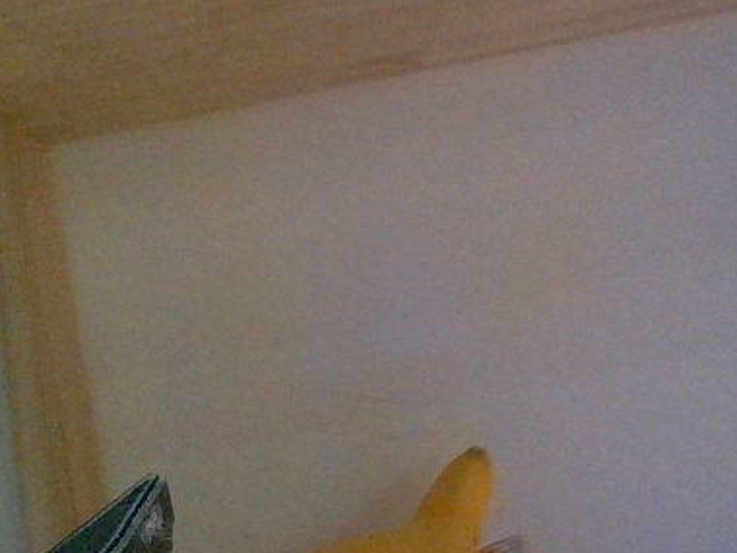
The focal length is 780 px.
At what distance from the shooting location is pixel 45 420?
0.402 metres

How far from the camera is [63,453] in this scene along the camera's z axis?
0.405m

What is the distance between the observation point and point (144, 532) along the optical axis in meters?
0.092

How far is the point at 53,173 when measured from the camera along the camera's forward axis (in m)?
0.459

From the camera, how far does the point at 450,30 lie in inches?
16.16

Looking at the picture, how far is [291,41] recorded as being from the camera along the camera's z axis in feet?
1.282

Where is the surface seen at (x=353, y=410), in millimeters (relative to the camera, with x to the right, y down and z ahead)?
(-8, 76, 434)

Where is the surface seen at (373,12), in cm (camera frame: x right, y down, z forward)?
(0.3, -12.5, 37.6)

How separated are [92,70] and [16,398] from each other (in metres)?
0.167

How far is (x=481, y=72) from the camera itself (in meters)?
0.459

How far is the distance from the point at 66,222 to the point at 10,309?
67 millimetres

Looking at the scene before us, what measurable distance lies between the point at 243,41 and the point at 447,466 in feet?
0.794

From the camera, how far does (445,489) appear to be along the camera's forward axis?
0.397 m

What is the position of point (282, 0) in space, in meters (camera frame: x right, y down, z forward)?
(-0.037, -0.121, 0.351)

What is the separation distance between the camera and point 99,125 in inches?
17.62
